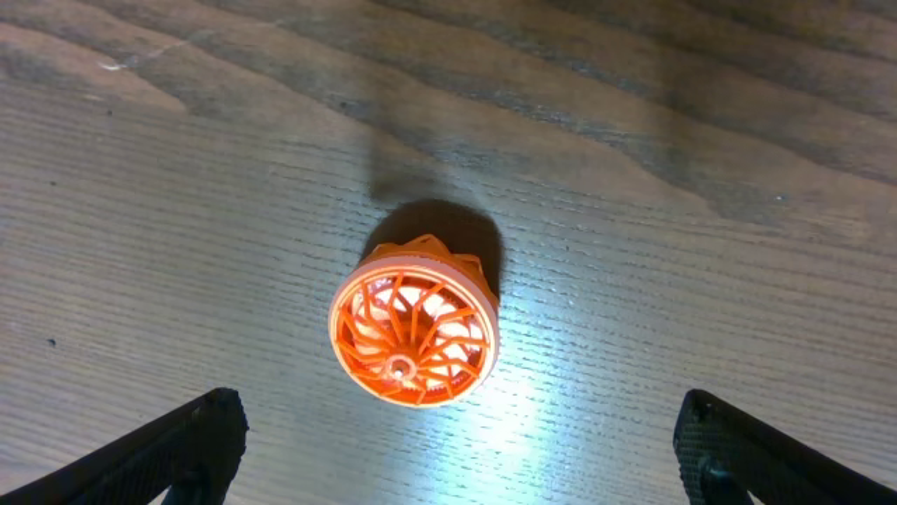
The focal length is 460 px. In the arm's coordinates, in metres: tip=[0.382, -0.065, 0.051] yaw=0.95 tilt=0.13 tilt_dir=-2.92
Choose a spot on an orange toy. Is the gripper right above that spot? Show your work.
Orange toy: pixel (415, 302)
Where the gripper would land: (460, 328)
Gap right in the picture ≈ -0.013 m
Gap up in the picture ≈ 0.007 m
Picture right, in the arm's axes = (cos(yaw), sin(yaw)) = (cos(0.95), sin(0.95)) = (0.582, 0.813)
Picture up, in the arm's axes = (-sin(yaw), cos(yaw)) = (-0.813, 0.582)
Move = gap right × picture right + gap up × picture up = -0.013 × (0.582, 0.813) + 0.007 × (-0.813, 0.582) = (-0.013, -0.006) m
New position = tip + move = (0.382, -0.065) + (-0.013, -0.006) = (0.369, -0.071) m
Distance to move = √((-0.013)² + (-0.006)²) = 0.014 m
Lined up (within 0.02 m)? 0.014 < 0.02, so yes
